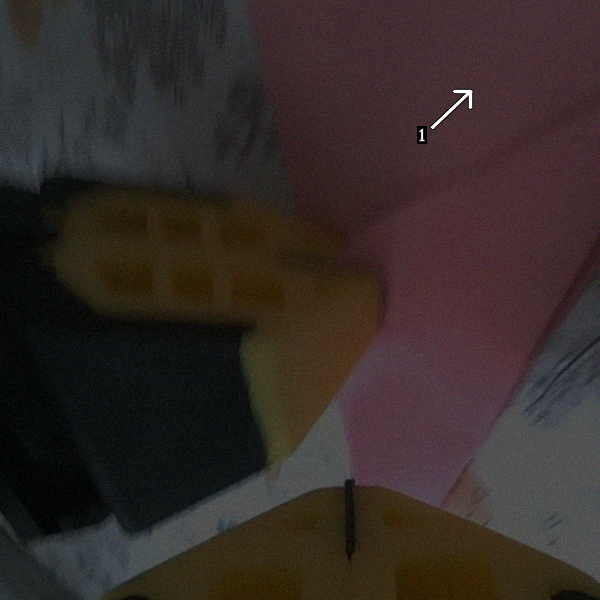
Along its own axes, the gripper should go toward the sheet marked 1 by 22 mm right and 52 mm up.
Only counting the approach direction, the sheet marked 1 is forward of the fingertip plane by 49 mm.
